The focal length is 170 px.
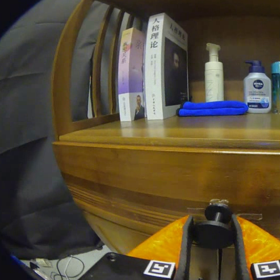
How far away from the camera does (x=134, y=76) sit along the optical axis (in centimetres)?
34.5

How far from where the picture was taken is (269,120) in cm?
20.8

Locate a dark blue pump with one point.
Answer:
[257, 87]

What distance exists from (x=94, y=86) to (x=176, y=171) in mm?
290

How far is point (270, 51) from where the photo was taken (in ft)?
1.04

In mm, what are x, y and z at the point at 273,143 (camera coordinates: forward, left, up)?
(106, -104, -2)

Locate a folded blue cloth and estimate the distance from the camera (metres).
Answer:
[213,107], 0.304 metres

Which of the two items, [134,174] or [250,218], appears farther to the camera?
[134,174]

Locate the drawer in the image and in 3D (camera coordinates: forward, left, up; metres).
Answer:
(238, 200), at (0.125, -0.083, -0.063)

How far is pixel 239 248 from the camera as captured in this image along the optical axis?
2.66 inches

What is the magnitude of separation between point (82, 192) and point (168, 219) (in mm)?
153

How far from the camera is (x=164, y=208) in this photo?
0.569ft

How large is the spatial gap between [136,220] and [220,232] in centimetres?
13.6

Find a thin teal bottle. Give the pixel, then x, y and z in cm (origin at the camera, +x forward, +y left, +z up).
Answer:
(279, 86), at (26.7, -28.4, 14.7)

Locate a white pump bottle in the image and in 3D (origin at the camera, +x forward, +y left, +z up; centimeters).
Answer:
(214,73), at (33.2, -14.9, 17.3)

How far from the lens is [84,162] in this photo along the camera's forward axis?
0.23 m

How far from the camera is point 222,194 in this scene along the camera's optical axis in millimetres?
132

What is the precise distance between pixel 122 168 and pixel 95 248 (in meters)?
1.02

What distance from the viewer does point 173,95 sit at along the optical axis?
351 mm

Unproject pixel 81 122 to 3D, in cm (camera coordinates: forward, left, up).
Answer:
(32.5, 12.0, 3.8)

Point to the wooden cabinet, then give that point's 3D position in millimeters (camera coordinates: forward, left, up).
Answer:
(238, 180), at (121, -79, -39)

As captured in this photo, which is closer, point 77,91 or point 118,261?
point 118,261

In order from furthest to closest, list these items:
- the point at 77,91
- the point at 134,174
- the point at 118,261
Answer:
1. the point at 77,91
2. the point at 134,174
3. the point at 118,261
